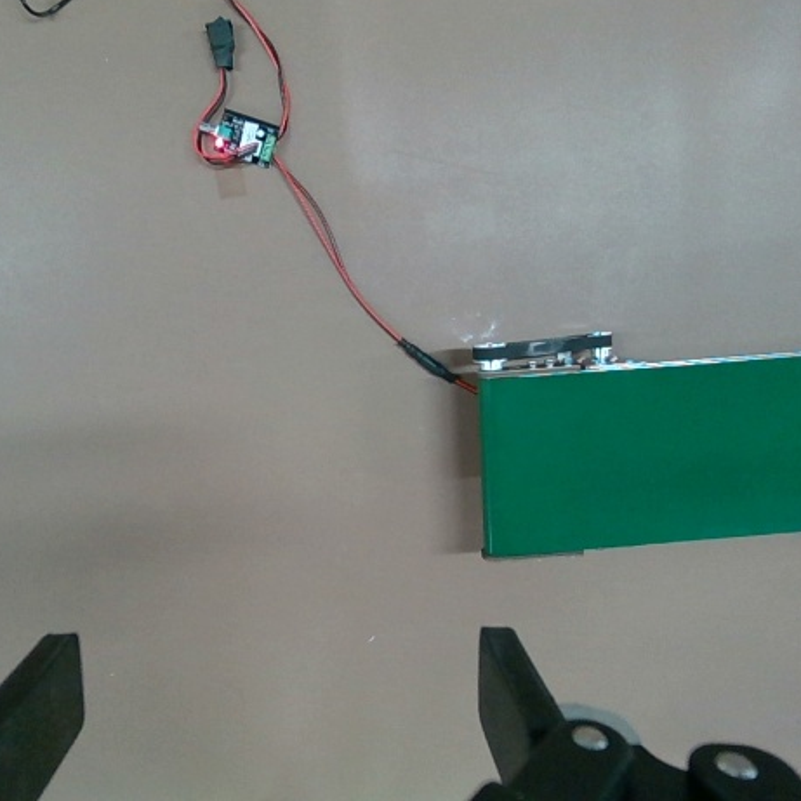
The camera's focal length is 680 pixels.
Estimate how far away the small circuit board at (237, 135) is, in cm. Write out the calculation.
True size ≈ 5.1 cm
Endpoints: (217, 128), (274, 149)
Size in pixels = √((274 - 217)² + (149 - 128)²) = 61 px
Depth = focal length · true size / size in pixels = 680 · 5.1 / 61 = 56.9 cm
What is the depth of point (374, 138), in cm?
57.2
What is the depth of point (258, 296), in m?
0.590
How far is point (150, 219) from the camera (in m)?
0.579
